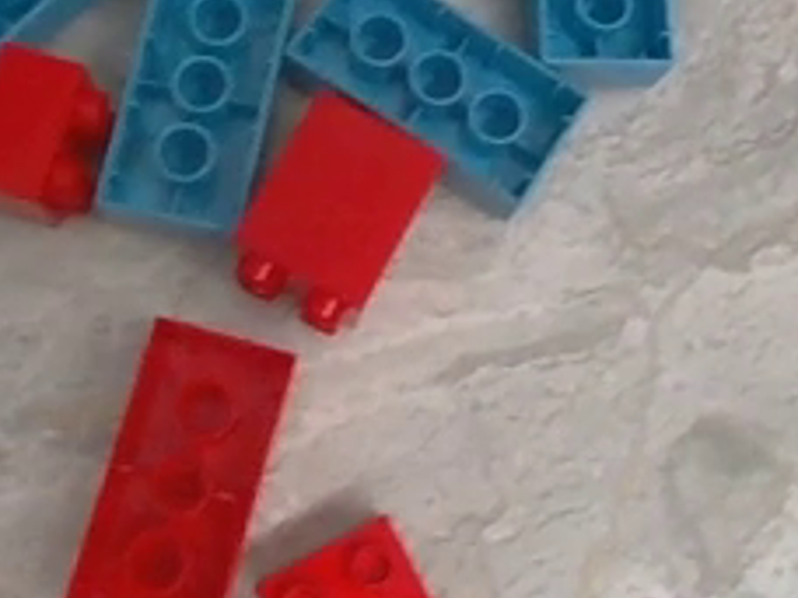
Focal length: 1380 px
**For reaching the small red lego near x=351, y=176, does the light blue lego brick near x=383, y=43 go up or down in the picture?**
down

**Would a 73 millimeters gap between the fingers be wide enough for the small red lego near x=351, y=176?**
yes

